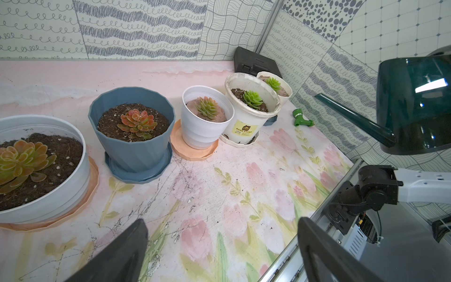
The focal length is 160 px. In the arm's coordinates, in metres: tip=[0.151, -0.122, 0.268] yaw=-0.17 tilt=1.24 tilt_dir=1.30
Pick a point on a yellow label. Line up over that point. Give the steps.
Yellow label: pixel (243, 129)
Going straight down, the gripper lands at: (179, 272)
Offset right in the picture ≈ 0.115 m
Offset up in the picture ≈ 0.290 m
Picture right, in the arm's axes = (cos(yaw), sin(yaw)) = (cos(-0.17), sin(-0.17)) = (0.986, -0.169)
Picture up, in the arm's axes = (-sin(yaw), cos(yaw)) = (0.169, 0.986)
Move = offset right × picture right + offset up × picture up = 0.115 × (0.986, -0.169) + 0.290 × (0.169, 0.986) = (0.162, 0.267) m
Goal = tip + move = (0.151, -0.122) + (0.162, 0.267) = (0.313, 0.145) m
Distance to move = √(0.162² + 0.267²) = 0.312 m
Already lined up (within 0.02 m)? 0.312 ≥ 0.02, so no
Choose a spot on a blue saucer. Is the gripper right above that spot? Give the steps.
Blue saucer: pixel (141, 177)
Going straight down, the gripper lands at: (179, 272)
Offset right in the picture ≈ -0.108 m
Offset up in the picture ≈ 0.145 m
Picture right, in the arm's axes = (cos(yaw), sin(yaw)) = (cos(-0.17), sin(-0.17)) = (0.986, -0.169)
Picture up, in the arm's axes = (-sin(yaw), cos(yaw)) = (0.169, 0.986)
Move = offset right × picture right + offset up × picture up = -0.108 × (0.986, -0.169) + 0.145 × (0.169, 0.986) = (-0.082, 0.161) m
Goal = tip + move = (0.151, -0.122) + (-0.082, 0.161) = (0.069, 0.039) m
Distance to move = √((-0.082)² + 0.161²) = 0.181 m
Lined up (within 0.02 m)? 0.181 ≥ 0.02, so no
